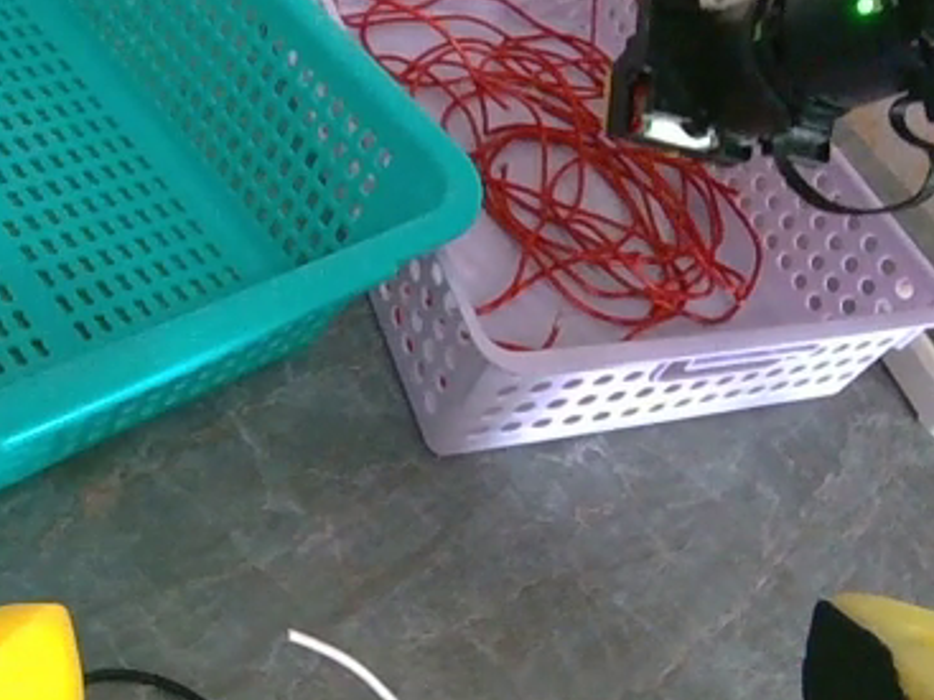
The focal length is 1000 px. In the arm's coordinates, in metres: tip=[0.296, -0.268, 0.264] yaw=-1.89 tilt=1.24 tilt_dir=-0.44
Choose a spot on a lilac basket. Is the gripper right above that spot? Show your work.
Lilac basket: at (688, 395)
Spot straight below the gripper: below the picture
Offset right in the picture ≈ 0.194 m
Offset up in the picture ≈ 0.232 m
Picture right, in the arm's axes = (cos(yaw), sin(yaw)) = (cos(-1.89), sin(-1.89)) = (-0.314, -0.949)
Picture up, in the arm's axes = (-sin(yaw), cos(yaw)) = (0.949, -0.314)
Move = offset right × picture right + offset up × picture up = 0.194 × (-0.314, -0.949) + 0.232 × (0.949, -0.314) = (0.159, -0.257) m
New position = tip + move = (0.296, -0.268) + (0.159, -0.257) = (0.455, -0.525) m
Distance to move = √(0.159² + (-0.257)²) = 0.302 m
Lined up (within 0.02 m)? 0.302 ≥ 0.02, so no
